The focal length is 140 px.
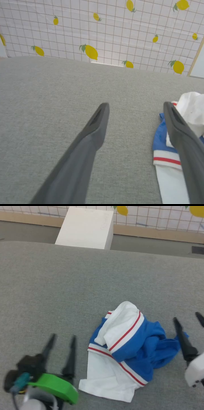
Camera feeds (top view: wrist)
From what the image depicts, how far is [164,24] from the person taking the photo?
73.0 cm

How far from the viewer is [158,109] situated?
0.841ft

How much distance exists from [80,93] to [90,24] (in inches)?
27.07

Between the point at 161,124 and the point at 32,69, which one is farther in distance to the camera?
the point at 32,69

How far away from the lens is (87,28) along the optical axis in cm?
83.7

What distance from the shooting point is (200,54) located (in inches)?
36.53

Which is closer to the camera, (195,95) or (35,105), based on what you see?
(195,95)

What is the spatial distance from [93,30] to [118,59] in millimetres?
230

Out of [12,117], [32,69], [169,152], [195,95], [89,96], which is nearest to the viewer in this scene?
[169,152]

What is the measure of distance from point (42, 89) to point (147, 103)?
0.684ft

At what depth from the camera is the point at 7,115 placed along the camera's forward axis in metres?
0.246

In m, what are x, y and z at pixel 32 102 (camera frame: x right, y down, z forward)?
(-0.119, 0.000, 0.270)

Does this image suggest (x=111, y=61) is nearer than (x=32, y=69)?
No

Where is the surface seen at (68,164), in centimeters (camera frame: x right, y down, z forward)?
(-1.5, 2.8, 6.7)

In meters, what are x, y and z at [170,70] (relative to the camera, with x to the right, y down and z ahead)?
(0.462, -0.218, 0.870)

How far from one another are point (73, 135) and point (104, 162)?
0.060 metres

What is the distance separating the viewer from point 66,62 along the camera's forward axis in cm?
41.6

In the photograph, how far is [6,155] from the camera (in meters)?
0.194

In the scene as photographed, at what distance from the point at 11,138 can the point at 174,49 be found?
2.948 feet

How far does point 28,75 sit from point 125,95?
22.5 centimetres

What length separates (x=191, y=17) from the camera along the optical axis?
2.212 feet

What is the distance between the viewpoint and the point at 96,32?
2.764ft

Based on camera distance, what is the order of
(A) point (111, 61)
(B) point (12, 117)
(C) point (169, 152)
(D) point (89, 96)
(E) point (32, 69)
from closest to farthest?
(C) point (169, 152) → (B) point (12, 117) → (D) point (89, 96) → (E) point (32, 69) → (A) point (111, 61)
